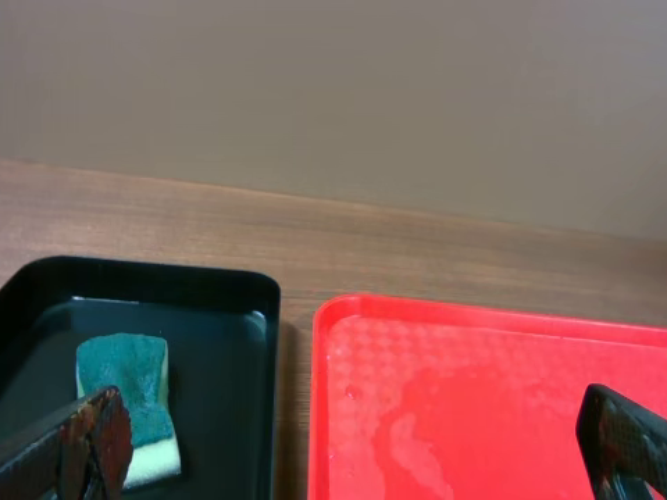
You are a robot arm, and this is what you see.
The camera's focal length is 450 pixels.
**Range to pixel (248, 59)?**
Close to 525 millimeters.

**Work out how far pixel (580, 475) is from the camera's viewpoint.**
The depth is 287 millimeters.

**From pixel (627, 74), how far is pixel (617, 372)?**
Around 395 millimeters.

**how far between pixel (154, 96) and pixel (248, 59)**
Approximately 120 millimeters.

**Which is farther from the spot the photo was taken from, pixel (617, 372) or pixel (154, 96)?**
That would be pixel (154, 96).

**Tell me the distance from the camera to pixel (382, 149).**
Somewhere near 588 millimeters.

**How much distance lies between pixel (382, 149) and pixel (574, 64), point to point?**
260 millimeters or so.

**Pixel (574, 64): more than 200 millimeters from the lens or not?**
yep

